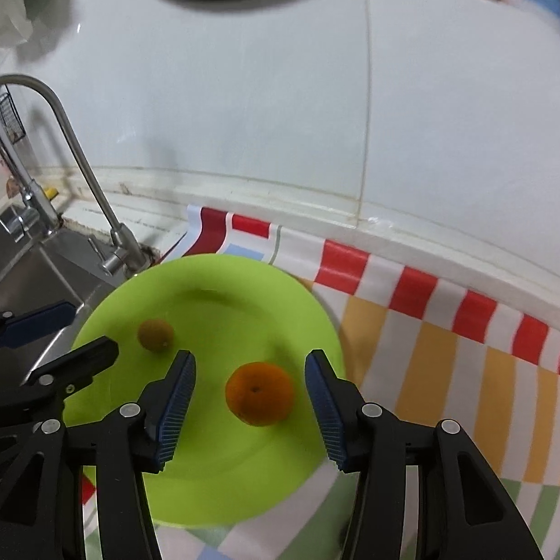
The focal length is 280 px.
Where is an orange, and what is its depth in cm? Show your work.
Location: (259, 394)
Edge pixels: (224, 394), (295, 394)
Span in the image = 295 - 224 = 71 px
True span: about 4.2 cm
Depth = focal length * true span / span in the image = 280 * 4.2 / 71 = 16.6 cm
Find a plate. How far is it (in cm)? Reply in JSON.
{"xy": [224, 287], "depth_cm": 23.6}
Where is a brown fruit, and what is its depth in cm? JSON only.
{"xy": [154, 335], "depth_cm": 20.0}
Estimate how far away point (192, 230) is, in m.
0.309
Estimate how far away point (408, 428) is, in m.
0.069
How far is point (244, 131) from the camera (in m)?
0.218
